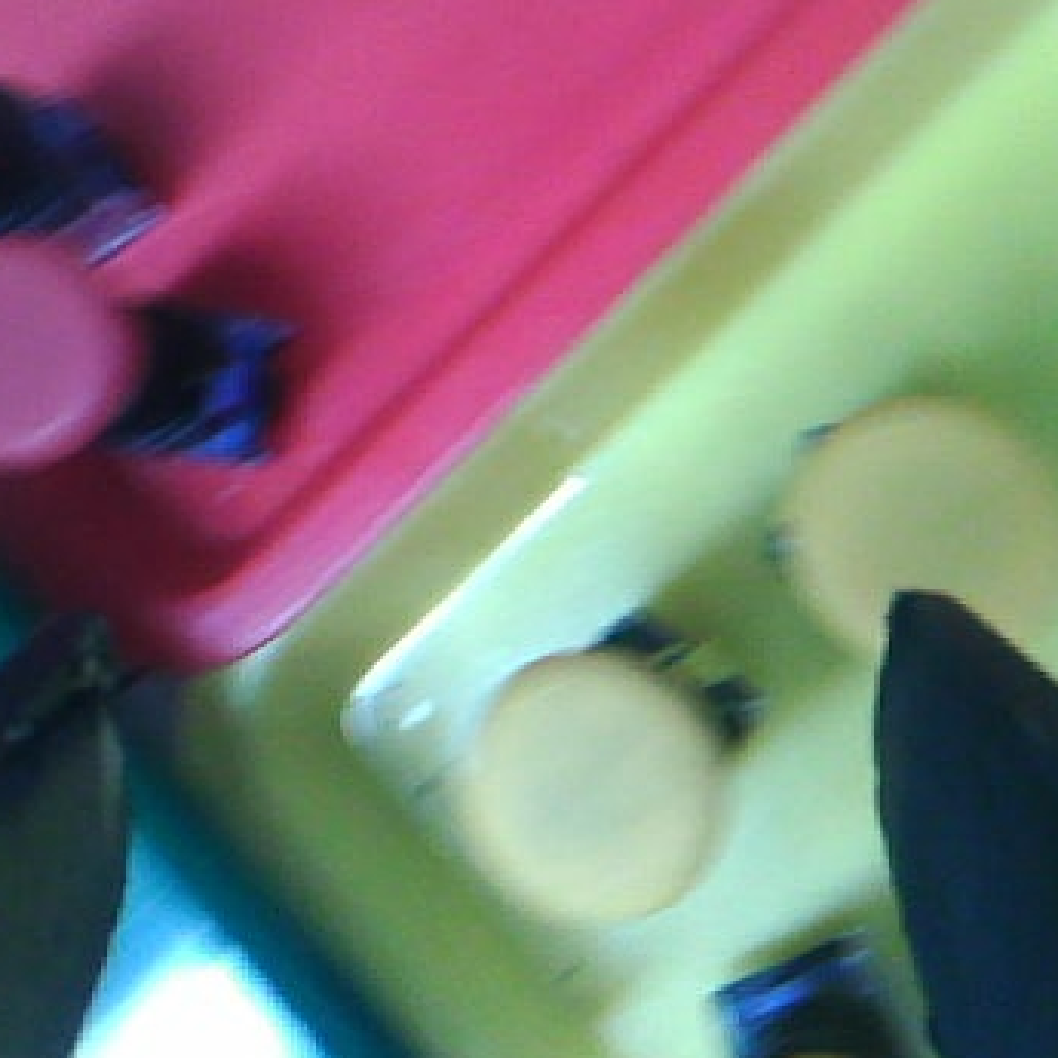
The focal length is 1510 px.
Quick check: the yellow button at <593, 780> wider than 80 mm? (yes/no)
no
